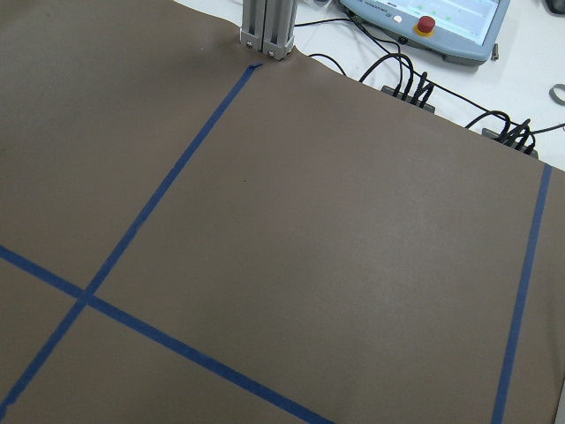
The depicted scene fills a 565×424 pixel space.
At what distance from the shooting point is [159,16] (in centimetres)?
56.4

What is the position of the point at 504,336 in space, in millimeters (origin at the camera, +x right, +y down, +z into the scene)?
(223, 128, 412)

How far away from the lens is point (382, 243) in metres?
0.44

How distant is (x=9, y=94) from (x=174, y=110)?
0.19 metres

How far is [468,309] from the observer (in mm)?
421

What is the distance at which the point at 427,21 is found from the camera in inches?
28.00

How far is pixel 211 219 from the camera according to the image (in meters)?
0.43

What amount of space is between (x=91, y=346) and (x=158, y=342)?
58 millimetres

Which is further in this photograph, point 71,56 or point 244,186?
point 71,56

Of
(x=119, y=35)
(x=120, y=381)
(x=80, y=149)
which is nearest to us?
(x=120, y=381)

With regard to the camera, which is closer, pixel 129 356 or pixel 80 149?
pixel 129 356

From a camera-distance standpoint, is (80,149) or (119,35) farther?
(119,35)

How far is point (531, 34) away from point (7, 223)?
0.94 meters

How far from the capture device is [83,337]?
1.204ft

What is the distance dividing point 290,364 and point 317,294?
72 mm

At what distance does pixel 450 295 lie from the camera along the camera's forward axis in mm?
426

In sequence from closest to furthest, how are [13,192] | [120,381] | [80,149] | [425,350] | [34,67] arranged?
[120,381], [425,350], [13,192], [80,149], [34,67]

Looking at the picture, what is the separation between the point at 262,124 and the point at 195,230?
6.35 inches

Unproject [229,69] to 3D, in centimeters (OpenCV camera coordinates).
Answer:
(-7.1, -18.5, 53.4)

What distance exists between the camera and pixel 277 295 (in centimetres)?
40.5

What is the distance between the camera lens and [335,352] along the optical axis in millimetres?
386

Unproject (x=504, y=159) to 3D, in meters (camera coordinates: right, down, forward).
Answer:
(0.280, -0.065, 0.517)

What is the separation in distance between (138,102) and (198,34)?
139 millimetres
